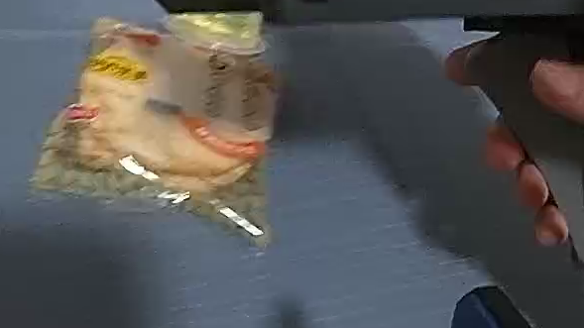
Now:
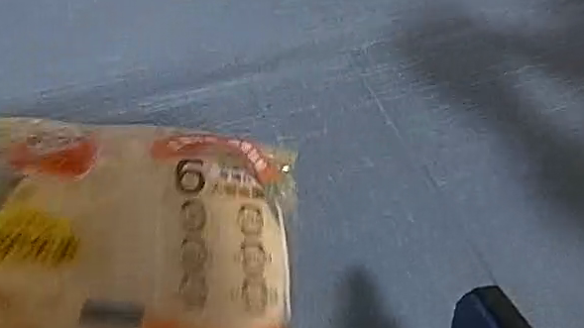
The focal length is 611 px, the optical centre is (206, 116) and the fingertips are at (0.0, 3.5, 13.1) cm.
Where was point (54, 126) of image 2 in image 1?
[139, 28]
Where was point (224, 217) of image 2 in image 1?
[237, 84]
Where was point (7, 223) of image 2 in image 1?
[105, 57]
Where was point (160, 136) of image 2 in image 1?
[205, 42]
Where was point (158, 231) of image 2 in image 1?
[196, 80]
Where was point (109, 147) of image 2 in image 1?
[173, 38]
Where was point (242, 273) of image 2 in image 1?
[244, 110]
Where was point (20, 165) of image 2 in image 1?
[116, 35]
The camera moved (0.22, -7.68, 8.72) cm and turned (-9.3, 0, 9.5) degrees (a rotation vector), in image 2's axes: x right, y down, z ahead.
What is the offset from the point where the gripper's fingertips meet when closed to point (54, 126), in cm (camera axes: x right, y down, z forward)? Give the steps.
In image 1: (139, 28)
Lens distortion: small
With the camera's turn undone = (139, 28) rotated by (9.3, 0, -9.5) degrees = (114, -63)
Shift in y = -63 - 126 = -189 px
Pixels from centre = -63 - 116 = -179 px
Depth = (focal length * move down - pixels from centre * move ahead) / shift = (611 * (-7.68) - (-179) * 8.72) / (-189) = (-4692.48 - (-1560.88)) / (-189) = -3131.6 / (-189) = 16.6 cm
Right of the camera = (x - centre x) * depth / focal length = (54 - 206) * 16.6 / 611 = -4.1 cm
Down from the camera = (y - centre y) * depth / focal length = (126 - 116) * 16.6 / 611 = 0.3 cm
Offset = (right, down, depth) - fingertips = (-4.1, 0.3, 16.6) - (0.0, 3.5, 13.1) = (-4.1, -3.2, 3.5) cm
Would closing now pinch that exact spot? no
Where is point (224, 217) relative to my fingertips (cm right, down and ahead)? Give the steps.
In image 1: (237, 84)
Lens distortion: small
With the camera's turn undone = (237, 84) rotated by (9.3, 0, -9.5) degrees = (224, -22)
Shift in y = -22 - 217 = -239 px
Pixels from centre = -22 - 116 = -138 px
Depth = (focal length * move down - pixels from centre * move ahead) / shift = (611 * (-7.68) - (-138) * 8.72) / (-239) = (-4692.48 - (-1203.36)) / (-239) = -3489.12 / (-239) = 14.6 cm
Right of the camera = (x - centre x) * depth / focal length = (224 - 206) * 14.6 / 611 = 0.4 cm
Down from the camera = (y - centre y) * depth / focal length = (217 - 116) * 14.6 / 611 = 2.4 cm
Offset = (right, down, depth) - fingertips = (0.4, 2.4, 14.6) - (0.0, 3.5, 13.1) = (0.4, -1.1, 1.5) cm
Would closing now pinch that exact spot? no
